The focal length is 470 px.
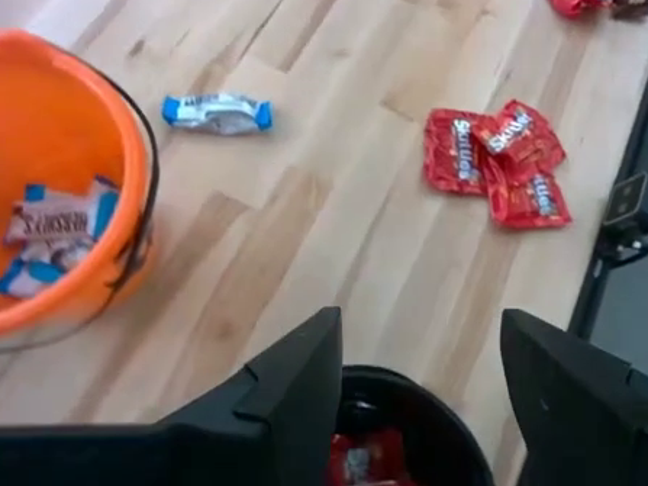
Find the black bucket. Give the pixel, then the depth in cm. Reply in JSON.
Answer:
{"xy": [392, 453], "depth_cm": 30.7}

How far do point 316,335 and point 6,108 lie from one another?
0.317 m

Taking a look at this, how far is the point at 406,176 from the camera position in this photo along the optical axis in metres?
0.411

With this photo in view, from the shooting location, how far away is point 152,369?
365 mm

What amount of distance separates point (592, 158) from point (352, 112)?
23.1 centimetres

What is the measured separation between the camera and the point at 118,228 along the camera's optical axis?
25.5 centimetres

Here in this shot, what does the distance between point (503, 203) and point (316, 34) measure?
0.782 feet

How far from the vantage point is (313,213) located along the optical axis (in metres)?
0.400

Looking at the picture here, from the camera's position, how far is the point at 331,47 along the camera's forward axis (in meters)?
0.448

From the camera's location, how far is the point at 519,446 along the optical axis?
348 mm

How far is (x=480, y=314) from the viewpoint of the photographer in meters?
0.377

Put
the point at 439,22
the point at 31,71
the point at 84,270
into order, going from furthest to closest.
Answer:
the point at 439,22, the point at 31,71, the point at 84,270

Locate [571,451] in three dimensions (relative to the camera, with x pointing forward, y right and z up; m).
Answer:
(0.070, 0.040, -0.034)

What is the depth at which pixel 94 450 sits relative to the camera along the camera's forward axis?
3.7 cm

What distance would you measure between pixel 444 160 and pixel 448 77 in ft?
0.307

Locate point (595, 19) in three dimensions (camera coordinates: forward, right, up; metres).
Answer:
(0.465, 0.287, 0.238)

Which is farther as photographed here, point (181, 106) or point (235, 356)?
point (181, 106)
